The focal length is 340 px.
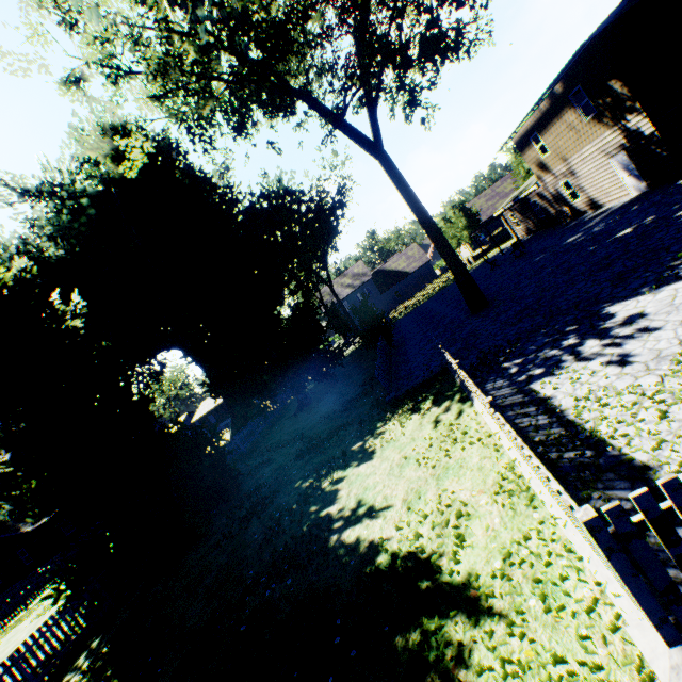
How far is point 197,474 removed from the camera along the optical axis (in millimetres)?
13281

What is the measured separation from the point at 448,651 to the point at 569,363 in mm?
5678

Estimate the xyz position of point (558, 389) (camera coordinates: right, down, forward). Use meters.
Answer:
(4.10, 0.91, 6.42)

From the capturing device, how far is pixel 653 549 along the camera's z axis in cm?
317

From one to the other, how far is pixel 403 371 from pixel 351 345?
2895 cm

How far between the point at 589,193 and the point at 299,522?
23828 mm

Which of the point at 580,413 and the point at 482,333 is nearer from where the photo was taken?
the point at 580,413

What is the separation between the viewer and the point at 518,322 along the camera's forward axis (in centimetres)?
1133

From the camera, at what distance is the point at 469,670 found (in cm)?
326

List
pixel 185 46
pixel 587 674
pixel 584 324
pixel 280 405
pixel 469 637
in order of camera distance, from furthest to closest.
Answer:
pixel 280 405
pixel 185 46
pixel 584 324
pixel 469 637
pixel 587 674

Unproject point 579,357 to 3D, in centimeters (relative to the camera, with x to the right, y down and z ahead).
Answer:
(487, 34, 697)

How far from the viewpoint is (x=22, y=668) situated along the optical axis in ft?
30.2

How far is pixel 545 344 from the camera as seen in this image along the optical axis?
8.52m

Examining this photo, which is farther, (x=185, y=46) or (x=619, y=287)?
(x=185, y=46)

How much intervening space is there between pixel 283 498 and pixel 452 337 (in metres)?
9.60

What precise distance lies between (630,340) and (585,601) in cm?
510

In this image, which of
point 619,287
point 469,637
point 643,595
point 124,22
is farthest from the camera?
point 124,22

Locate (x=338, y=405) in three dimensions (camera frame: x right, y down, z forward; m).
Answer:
(-0.17, 4.19, 22.14)

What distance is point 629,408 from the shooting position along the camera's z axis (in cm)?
484

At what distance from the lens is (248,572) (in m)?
7.78

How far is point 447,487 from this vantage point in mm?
5961

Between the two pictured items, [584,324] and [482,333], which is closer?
[584,324]

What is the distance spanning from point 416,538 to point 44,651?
12.2 metres
